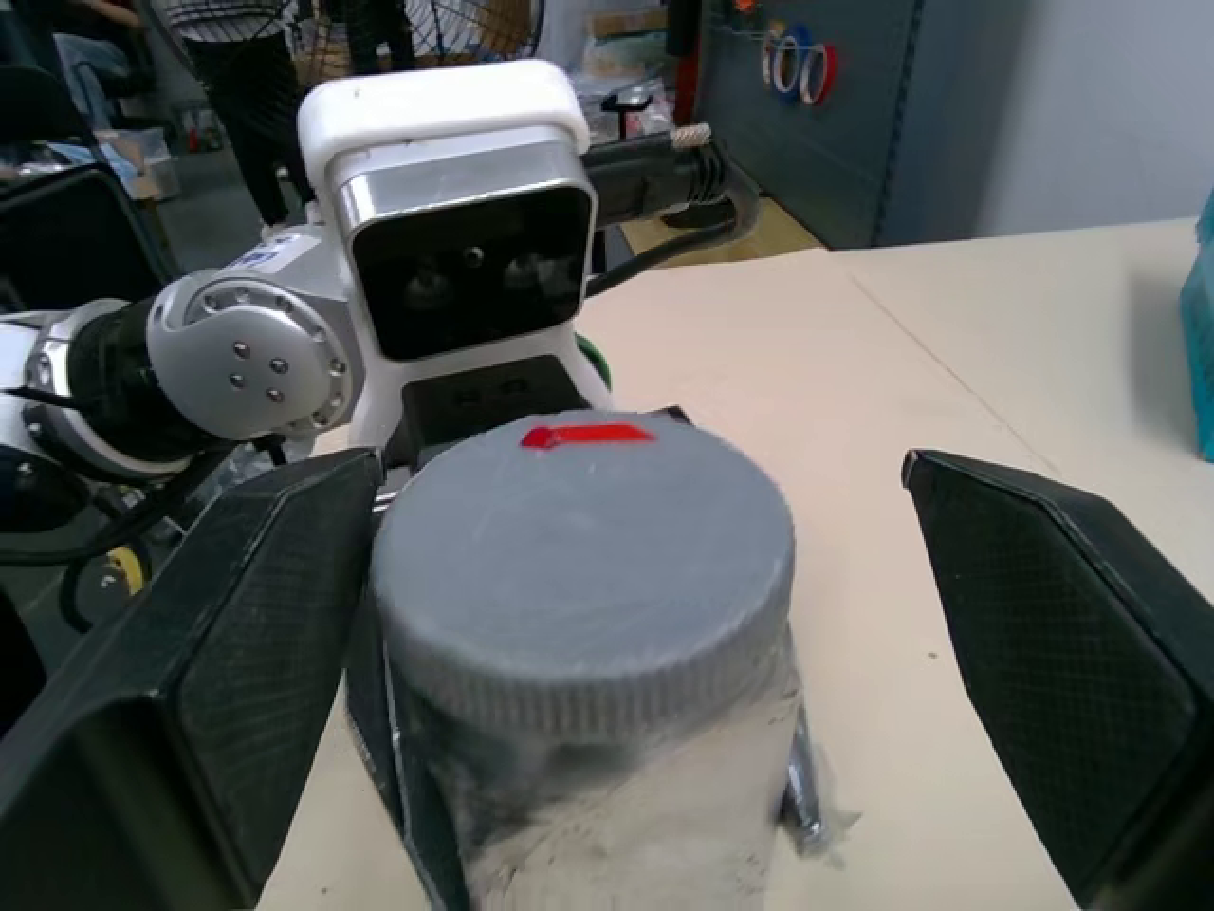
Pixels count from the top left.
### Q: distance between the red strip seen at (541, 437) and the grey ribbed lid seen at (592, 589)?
About 28 mm.

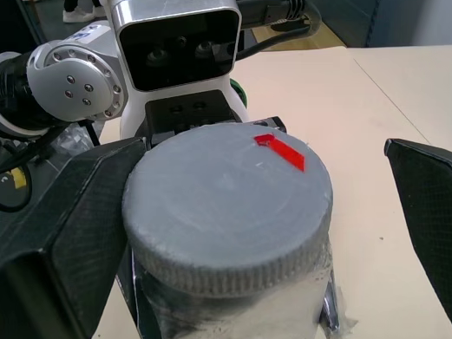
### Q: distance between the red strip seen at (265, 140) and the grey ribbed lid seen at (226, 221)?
About 27 mm.

